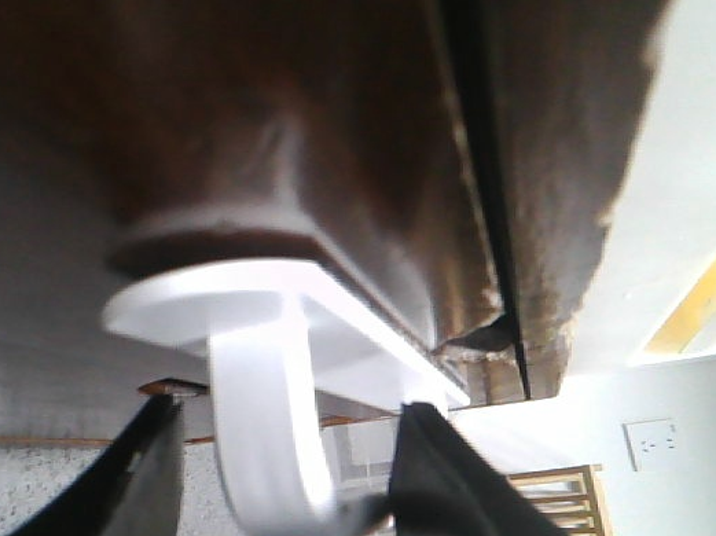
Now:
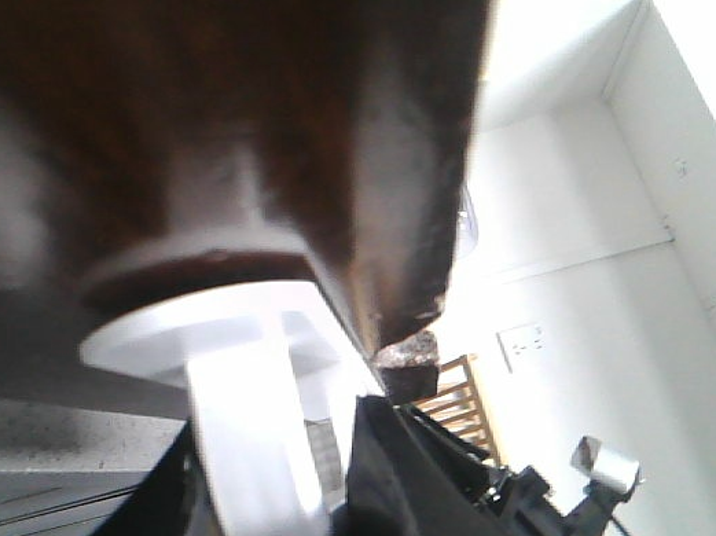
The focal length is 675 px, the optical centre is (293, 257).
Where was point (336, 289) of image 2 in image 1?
moved
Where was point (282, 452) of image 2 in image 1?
moved
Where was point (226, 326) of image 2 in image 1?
moved
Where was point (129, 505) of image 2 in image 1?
on the gripper
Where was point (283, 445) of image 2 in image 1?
moved
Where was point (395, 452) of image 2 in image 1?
on the gripper
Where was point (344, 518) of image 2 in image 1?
on the gripper
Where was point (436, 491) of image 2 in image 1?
on the gripper
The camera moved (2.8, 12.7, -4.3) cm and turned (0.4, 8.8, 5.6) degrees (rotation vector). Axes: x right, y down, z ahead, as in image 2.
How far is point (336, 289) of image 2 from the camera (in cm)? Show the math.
Same point in image 1: it moved, so can't triangulate
Depth by eye ≈ 9.1 cm
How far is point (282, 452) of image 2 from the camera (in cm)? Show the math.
Same point in image 1: it moved, so can't triangulate
Depth by eye ≈ 9.1 cm
